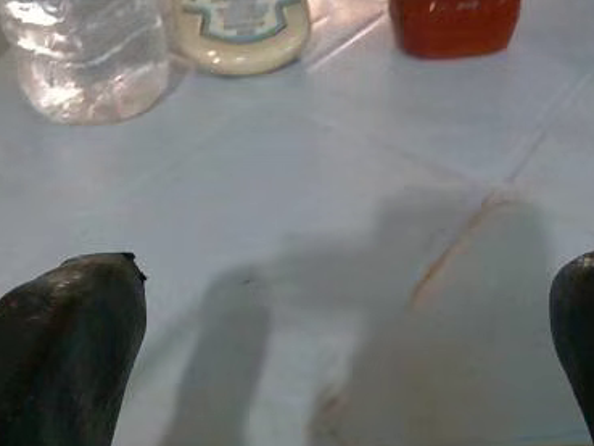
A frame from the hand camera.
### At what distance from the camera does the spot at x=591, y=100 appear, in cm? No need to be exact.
around 25 cm

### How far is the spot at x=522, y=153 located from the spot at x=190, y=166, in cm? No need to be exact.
around 12 cm

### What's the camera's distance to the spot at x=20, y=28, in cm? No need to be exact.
around 24 cm

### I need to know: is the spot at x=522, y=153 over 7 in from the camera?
yes

